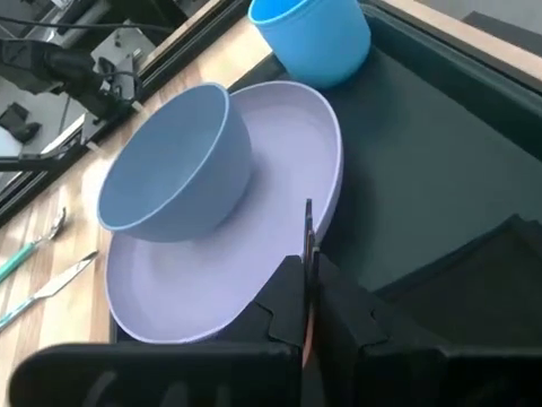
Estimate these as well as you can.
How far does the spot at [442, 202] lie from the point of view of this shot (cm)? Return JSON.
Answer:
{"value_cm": 23}
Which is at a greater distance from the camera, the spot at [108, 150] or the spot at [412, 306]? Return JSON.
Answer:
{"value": "spot at [108, 150]"}
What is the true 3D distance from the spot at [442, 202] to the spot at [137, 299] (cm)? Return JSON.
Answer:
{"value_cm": 26}
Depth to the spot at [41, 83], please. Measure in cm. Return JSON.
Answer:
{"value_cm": 53}
